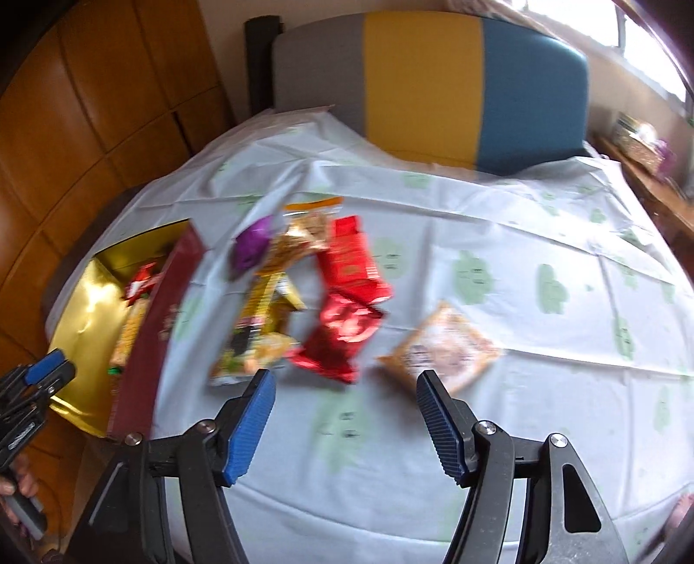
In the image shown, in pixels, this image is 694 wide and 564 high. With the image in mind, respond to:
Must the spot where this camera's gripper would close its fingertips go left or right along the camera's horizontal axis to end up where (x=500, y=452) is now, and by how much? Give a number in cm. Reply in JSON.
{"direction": "right", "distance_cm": 4.4}

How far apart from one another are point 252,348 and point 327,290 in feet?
0.31

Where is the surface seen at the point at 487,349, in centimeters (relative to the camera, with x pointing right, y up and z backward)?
(11.0, -3.6, -18.4)

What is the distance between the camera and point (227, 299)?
0.867 ft

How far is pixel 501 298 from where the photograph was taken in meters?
0.23

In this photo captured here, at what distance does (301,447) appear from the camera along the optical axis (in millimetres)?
176

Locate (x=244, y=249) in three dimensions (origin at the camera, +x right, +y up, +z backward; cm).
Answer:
(-11.0, 5.9, -27.6)

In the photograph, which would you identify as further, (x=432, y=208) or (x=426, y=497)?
(x=432, y=208)

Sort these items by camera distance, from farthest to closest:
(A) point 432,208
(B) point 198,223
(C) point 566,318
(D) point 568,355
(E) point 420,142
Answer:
(E) point 420,142, (B) point 198,223, (A) point 432,208, (C) point 566,318, (D) point 568,355

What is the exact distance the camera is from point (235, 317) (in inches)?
9.71

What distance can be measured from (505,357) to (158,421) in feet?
1.07

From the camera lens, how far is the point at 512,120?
53.9 centimetres

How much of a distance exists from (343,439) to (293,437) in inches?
1.50

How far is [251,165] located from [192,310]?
33.5 centimetres

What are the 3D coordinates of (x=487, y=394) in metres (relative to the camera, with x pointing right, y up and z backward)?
(0.114, -0.072, -0.183)

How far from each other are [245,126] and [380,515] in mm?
990

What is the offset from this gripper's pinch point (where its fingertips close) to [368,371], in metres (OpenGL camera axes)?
(0.017, -0.017, -0.078)

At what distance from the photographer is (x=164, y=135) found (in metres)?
0.81

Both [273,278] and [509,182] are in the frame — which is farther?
[509,182]

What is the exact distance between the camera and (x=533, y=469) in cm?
5.6

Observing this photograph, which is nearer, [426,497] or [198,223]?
[426,497]

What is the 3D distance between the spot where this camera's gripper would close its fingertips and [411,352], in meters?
0.08

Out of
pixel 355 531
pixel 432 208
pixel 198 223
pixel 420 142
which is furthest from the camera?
pixel 420 142

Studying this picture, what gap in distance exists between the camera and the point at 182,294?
0.857 ft

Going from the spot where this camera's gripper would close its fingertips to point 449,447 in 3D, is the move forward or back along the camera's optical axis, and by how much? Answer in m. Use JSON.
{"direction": "back", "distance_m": 0.058}

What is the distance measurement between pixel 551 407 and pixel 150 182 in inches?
38.16

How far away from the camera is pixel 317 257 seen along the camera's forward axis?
0.28 meters
